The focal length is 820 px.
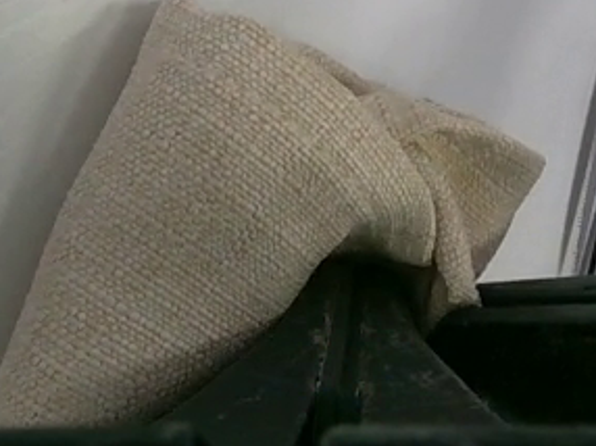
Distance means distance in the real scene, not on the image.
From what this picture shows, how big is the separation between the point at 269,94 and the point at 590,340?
5.7cm

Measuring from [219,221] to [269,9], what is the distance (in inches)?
1.98

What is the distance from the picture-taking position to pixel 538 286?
0.134 metres

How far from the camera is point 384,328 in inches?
4.22

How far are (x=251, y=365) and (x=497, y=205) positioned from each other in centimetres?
6.6

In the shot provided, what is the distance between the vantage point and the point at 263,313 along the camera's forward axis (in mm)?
115

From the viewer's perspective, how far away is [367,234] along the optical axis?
11.9cm

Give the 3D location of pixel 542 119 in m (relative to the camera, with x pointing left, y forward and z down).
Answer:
(-0.081, 0.263, -0.034)

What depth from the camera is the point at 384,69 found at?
7.00 inches

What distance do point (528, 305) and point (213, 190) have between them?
0.175 ft

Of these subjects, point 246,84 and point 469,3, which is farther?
point 469,3

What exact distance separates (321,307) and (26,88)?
0.049 m

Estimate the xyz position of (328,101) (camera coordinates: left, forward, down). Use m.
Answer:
(-0.004, 0.116, -0.017)

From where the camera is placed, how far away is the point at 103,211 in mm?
111

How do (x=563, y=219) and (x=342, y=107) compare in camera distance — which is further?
(x=563, y=219)

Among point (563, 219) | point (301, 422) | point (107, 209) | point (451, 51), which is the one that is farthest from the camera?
point (563, 219)

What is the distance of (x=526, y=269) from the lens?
27.6 centimetres

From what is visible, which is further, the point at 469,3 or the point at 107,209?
the point at 469,3

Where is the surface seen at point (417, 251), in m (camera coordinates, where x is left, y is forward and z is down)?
(-0.019, 0.125, 0.004)

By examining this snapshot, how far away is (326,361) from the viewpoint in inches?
3.80

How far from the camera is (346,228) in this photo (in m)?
0.116

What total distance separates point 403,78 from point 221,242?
0.089 meters

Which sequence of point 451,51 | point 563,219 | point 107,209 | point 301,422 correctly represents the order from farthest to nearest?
point 563,219 → point 451,51 → point 107,209 → point 301,422
